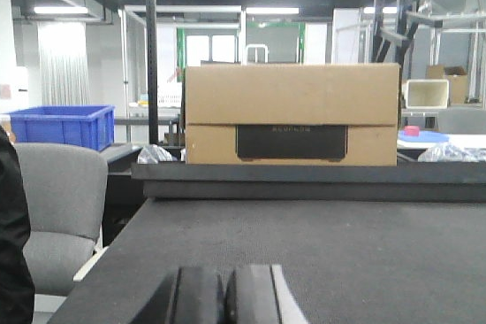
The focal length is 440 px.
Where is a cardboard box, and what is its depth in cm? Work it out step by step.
Position in the image: (289, 113)
Edges: (186, 114), (398, 114)
Span in pixels = 398 − 186 = 212 px
Actual span ≈ 46.1 cm
Depth = focal length × actual span / span in pixels = 440 × 46.1 / 212 = 95.7 cm
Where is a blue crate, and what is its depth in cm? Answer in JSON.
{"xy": [74, 125], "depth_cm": 149.2}
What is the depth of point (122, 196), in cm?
124.2
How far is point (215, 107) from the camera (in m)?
0.937
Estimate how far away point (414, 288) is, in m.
0.521
